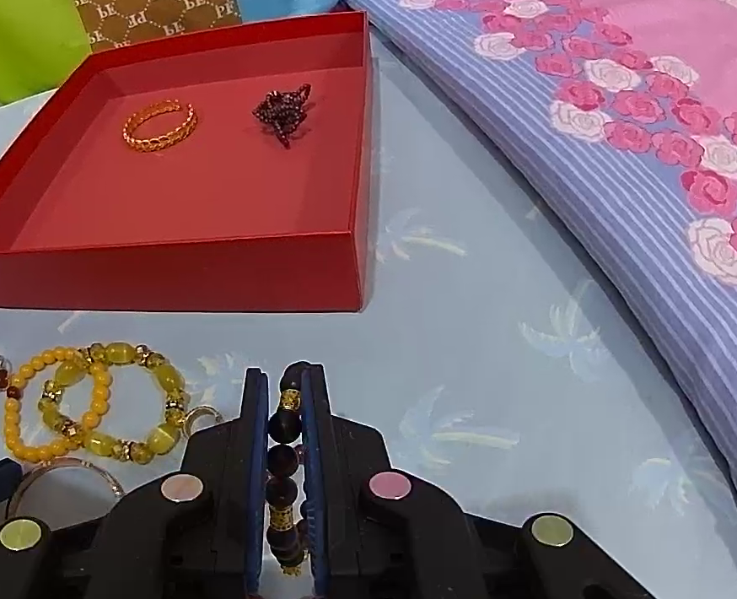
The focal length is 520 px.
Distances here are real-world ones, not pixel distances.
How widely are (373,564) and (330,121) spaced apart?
317 millimetres

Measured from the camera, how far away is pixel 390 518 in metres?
0.075

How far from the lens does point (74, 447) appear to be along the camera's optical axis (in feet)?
0.667

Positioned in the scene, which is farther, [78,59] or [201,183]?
[78,59]

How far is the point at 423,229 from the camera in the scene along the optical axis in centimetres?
27.0

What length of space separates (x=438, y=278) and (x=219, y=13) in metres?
0.324

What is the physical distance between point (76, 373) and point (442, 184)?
8.64 inches

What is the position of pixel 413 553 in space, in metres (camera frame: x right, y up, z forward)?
(0.007, -0.035, 0.066)

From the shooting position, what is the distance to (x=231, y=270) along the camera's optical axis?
0.721 feet

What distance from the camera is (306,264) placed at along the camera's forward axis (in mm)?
215

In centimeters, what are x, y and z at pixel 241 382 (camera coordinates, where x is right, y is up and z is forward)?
(-5.5, -3.7, 22.2)

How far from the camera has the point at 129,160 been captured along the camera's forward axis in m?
0.337

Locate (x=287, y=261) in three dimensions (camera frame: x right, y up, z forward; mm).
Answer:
(-33, 15, 214)

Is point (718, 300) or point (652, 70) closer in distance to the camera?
point (718, 300)

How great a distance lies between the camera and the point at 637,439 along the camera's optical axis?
187 mm

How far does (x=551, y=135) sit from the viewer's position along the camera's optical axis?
0.829 feet

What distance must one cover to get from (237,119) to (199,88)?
7.2 centimetres

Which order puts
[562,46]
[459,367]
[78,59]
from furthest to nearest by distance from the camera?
[78,59] > [562,46] > [459,367]

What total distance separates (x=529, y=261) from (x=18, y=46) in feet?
1.553

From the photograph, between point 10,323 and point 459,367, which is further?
point 10,323

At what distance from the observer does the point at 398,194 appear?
288mm

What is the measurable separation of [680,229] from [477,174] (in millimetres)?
125

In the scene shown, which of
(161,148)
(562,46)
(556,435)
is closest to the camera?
(556,435)
